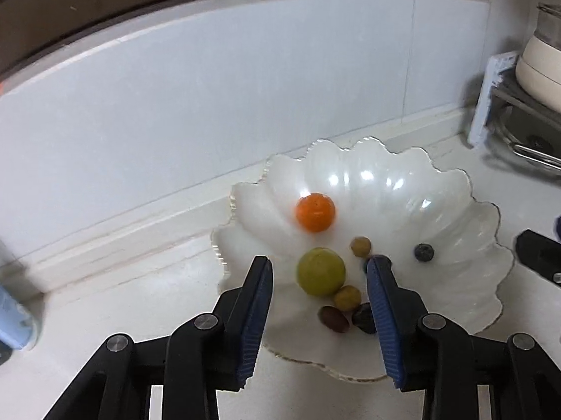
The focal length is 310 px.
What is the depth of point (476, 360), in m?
0.063
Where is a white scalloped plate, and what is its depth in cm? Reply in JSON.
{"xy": [428, 192], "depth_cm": 35.2}
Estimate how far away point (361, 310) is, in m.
0.256
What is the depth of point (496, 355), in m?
0.063
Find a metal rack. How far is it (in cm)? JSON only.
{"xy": [548, 117], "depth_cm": 32.7}
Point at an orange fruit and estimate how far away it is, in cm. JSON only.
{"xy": [316, 213], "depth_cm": 34.0}
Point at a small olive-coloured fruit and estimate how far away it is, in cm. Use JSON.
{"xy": [361, 245], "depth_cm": 32.6}
